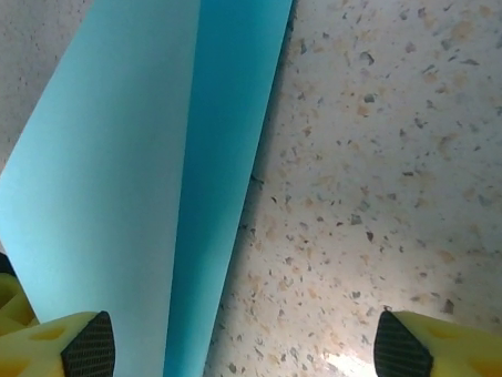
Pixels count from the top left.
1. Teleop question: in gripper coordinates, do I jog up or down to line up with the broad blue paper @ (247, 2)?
Up
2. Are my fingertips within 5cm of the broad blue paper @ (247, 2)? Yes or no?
No
